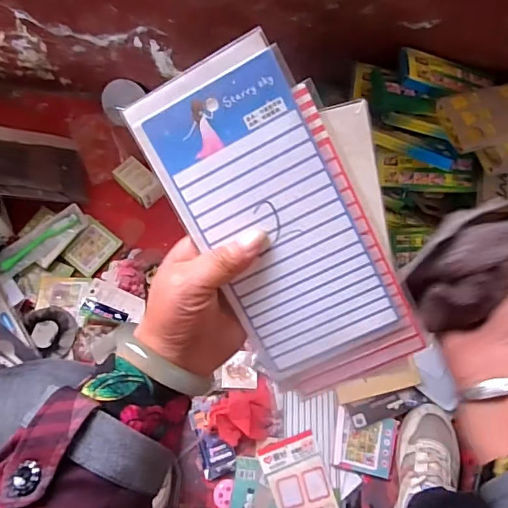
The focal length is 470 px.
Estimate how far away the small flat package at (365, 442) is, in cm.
75.3
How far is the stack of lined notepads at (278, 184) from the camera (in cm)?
29.9
